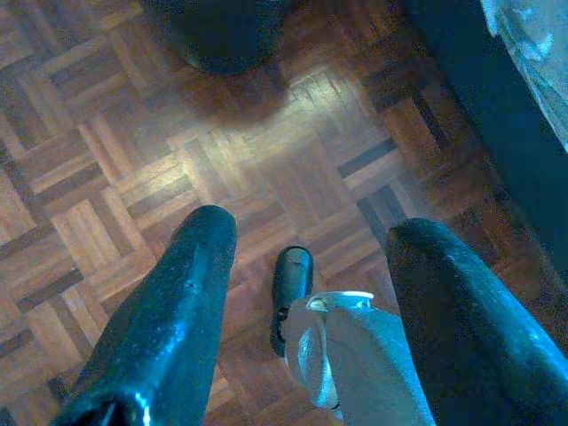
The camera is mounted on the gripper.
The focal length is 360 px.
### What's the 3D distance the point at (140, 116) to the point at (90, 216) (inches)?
approx. 8.2 inches

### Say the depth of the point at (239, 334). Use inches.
approx. 26.3 inches

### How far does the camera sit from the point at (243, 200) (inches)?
approx. 26.4 inches

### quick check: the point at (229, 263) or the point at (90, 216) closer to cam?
the point at (229, 263)

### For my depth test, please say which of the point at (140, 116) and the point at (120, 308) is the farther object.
the point at (140, 116)

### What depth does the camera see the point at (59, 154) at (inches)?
approx. 25.9 inches

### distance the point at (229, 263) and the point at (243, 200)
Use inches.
approx. 23.1 inches

